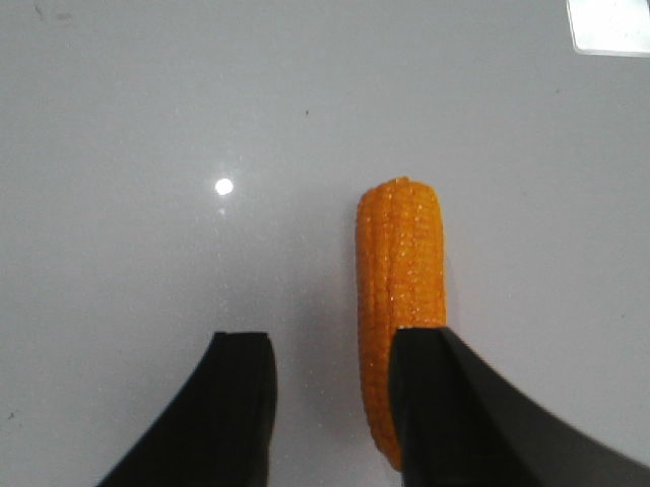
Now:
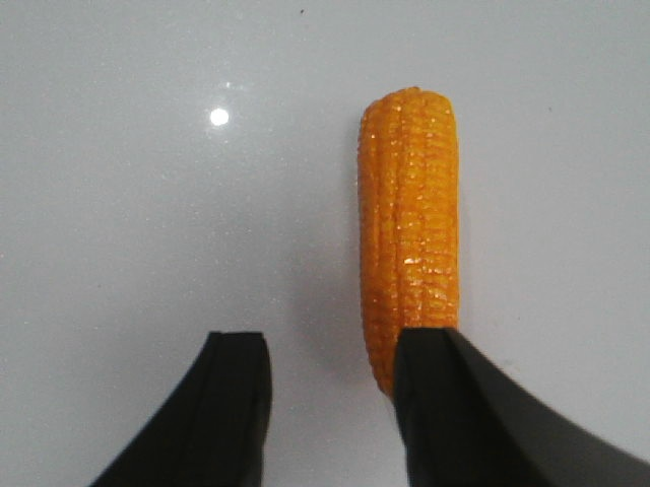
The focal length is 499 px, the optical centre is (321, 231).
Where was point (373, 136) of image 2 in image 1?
[368, 219]
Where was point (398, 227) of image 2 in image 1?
[391, 298]
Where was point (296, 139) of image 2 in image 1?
[300, 219]
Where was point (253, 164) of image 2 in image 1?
[262, 241]
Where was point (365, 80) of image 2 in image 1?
[360, 169]
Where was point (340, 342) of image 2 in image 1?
[340, 404]
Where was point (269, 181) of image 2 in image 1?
[276, 255]
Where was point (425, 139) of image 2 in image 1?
[413, 222]
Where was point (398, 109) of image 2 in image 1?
[390, 196]
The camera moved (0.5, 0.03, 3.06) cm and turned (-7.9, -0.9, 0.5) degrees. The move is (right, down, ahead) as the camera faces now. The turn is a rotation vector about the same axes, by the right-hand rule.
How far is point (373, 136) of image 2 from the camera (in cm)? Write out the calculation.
Same point in image 1: (368, 219)
Lens distortion: small
Corrected for the turn = (368, 219) rotated by (7.9, 0.9, -0.5) degrees = (376, 149)
Shift in y = 149 - 136 = 13 px
Pixels from centre = 149 - 231 = -82 px
Depth = (focal length × move down - pixels from centre × move ahead) / shift = (499 × 0.03 - (-82) × 3.06) / 13 = (14.97 - (-250.92)) / 13 = 265.89 / 13 = 20.5 cm
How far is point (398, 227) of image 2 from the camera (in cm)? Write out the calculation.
Same point in image 1: (391, 298)
Lens distortion: small
Corrected for the turn = (391, 298) rotated by (7.9, 0.9, -0.5) degrees = (399, 228)
Shift in x = 399 - 398 = 1 px, too small to triangulate
Depth by eye ≈ 19.7 cm
